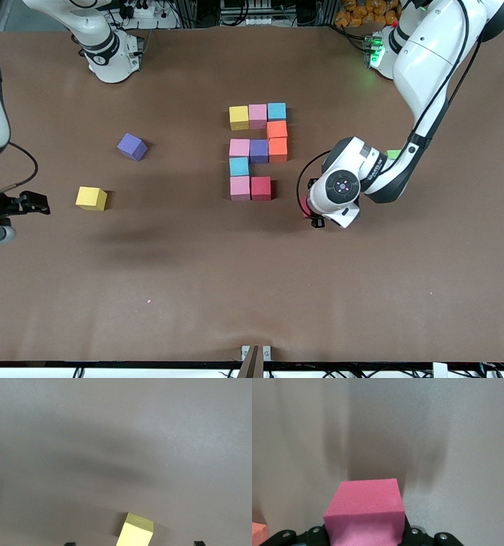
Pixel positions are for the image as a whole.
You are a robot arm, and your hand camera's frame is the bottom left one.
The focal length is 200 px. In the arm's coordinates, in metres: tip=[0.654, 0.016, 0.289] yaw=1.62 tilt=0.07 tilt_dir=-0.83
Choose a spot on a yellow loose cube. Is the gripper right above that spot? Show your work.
Yellow loose cube: pixel (134, 534)
Where the gripper would land: (149, 477)
Error right in the picture ≈ -0.030 m
Error up in the picture ≈ -0.111 m
Picture right, in the arm's axes = (cos(yaw), sin(yaw)) = (cos(1.62), sin(1.62)) = (-0.049, 0.999)
Picture up, in the arm's axes = (-sin(yaw), cos(yaw)) = (-0.999, -0.049)
Move = error right · picture right + error up · picture up = -0.030 · (-0.049, 0.999) + (-0.111) · (-0.999, -0.049) = (0.112, -0.025) m
New position = tip + move = (0.654, 0.016) + (0.112, -0.025) = (0.766, -0.009) m
Distance to move = √(0.112² + (-0.025)²) = 0.115 m
Lined up (within 0.02 m)? 0.115 ≥ 0.02, so no
